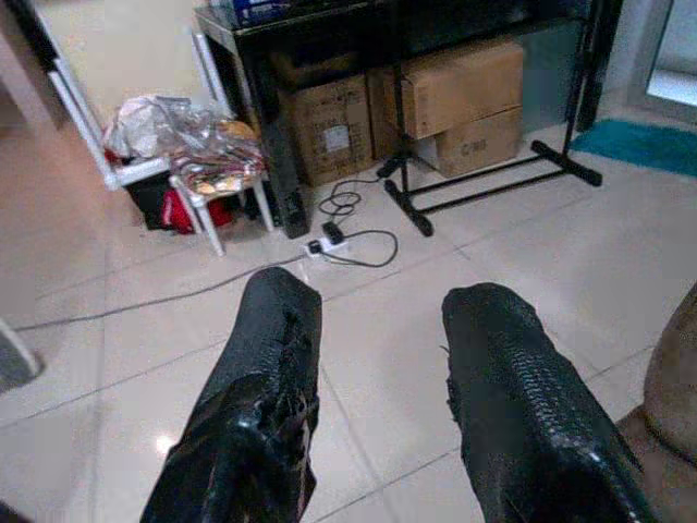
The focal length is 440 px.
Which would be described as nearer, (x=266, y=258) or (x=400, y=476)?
(x=400, y=476)

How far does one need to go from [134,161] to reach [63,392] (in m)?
0.809

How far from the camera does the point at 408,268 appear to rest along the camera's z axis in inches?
51.21

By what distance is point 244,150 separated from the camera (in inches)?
52.37

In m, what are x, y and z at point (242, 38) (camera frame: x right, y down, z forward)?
(-0.275, -0.561, 1.136)

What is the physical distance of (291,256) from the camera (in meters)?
1.431

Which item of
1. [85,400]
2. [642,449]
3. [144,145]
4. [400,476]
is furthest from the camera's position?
[144,145]

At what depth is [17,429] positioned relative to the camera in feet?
3.582

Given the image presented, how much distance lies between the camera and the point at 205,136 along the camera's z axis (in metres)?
1.244

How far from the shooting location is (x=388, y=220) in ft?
4.898

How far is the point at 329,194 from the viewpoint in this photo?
167.6 cm

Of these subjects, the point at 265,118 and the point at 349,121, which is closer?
the point at 265,118

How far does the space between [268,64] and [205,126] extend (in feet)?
0.816

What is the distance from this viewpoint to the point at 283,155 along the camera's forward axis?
1.359m

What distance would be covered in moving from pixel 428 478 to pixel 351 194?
104.3 centimetres

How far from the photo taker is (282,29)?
3.799 feet

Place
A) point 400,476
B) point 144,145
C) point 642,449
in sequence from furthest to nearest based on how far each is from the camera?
point 144,145, point 400,476, point 642,449

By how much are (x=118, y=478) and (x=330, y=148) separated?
1218 mm

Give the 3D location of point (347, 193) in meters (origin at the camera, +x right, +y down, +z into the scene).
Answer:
(-0.005, -0.237, 1.663)

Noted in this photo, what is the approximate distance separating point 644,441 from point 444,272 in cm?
77.0

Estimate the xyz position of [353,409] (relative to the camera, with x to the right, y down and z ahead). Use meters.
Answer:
(0.009, 0.340, 0.991)

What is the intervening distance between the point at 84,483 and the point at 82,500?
0.122 ft

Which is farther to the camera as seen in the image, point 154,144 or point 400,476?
point 154,144
